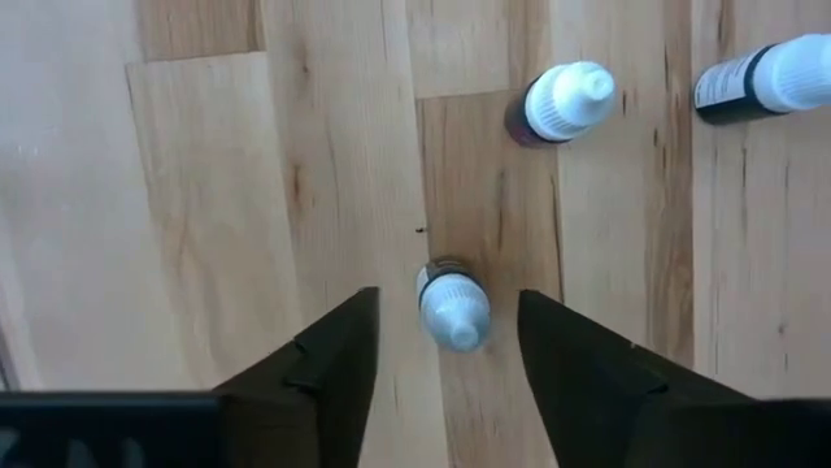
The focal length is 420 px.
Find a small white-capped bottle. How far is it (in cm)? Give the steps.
Pixel: (771, 83)
Opposite edges: (758, 50), (771, 115)
Apparent size = sqrt((771 - 758)^2 + (115 - 50)^2) = 66 px
Physical size: about 1.8 cm
Depth = focal length * physical size / apparent size = 420 * 1.8 / 66 = 11.5 cm
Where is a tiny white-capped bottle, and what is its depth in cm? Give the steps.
Pixel: (455, 306)
Opposite edges: (419, 309), (488, 300)
Apparent size = sqrt((488 - 419)^2 + (309 - 300)^2) = 70 px
Physical size: about 1.8 cm
Depth = focal length * physical size / apparent size = 420 * 1.8 / 70 = 10.8 cm
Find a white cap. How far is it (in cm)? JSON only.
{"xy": [569, 102], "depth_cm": 9.2}
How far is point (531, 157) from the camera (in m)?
0.13
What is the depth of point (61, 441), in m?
0.04
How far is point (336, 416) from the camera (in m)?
0.07
